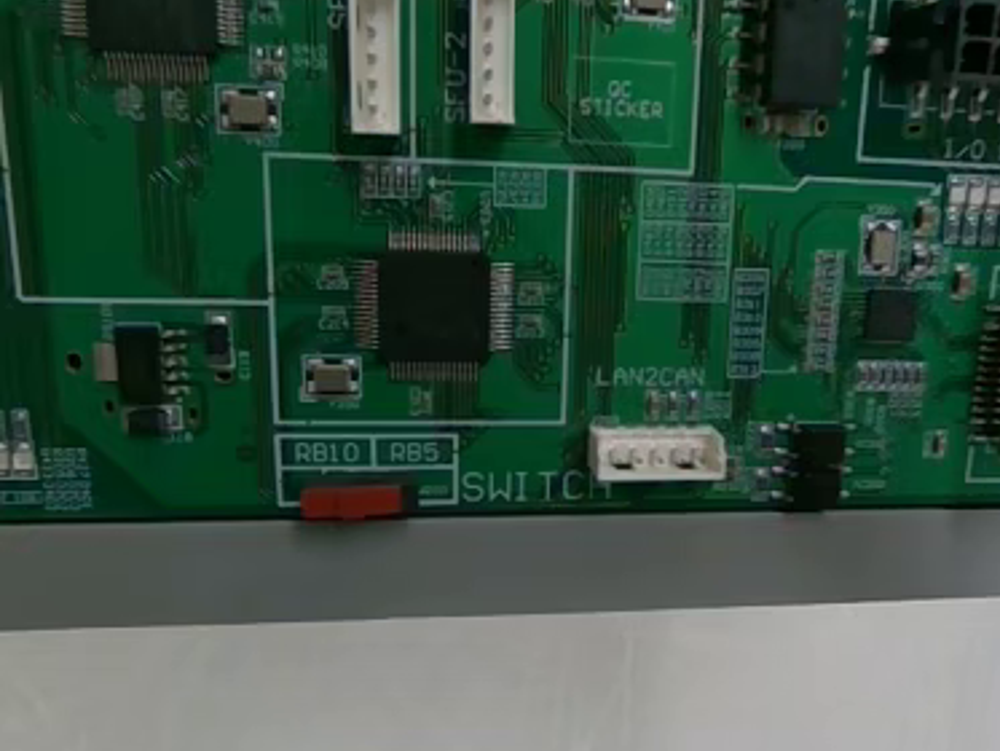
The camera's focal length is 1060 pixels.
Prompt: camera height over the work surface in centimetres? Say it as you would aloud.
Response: twenty-four centimetres

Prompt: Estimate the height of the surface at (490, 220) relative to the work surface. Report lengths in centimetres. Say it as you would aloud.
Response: fifteen centimetres

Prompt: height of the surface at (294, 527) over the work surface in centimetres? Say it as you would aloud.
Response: fourteen centimetres

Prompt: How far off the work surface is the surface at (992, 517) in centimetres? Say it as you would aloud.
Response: fourteen centimetres

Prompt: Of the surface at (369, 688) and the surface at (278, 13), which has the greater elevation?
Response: the surface at (278, 13)

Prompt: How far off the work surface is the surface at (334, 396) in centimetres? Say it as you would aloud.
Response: fourteen centimetres

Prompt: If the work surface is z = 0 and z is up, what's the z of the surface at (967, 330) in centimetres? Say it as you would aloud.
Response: fourteen centimetres

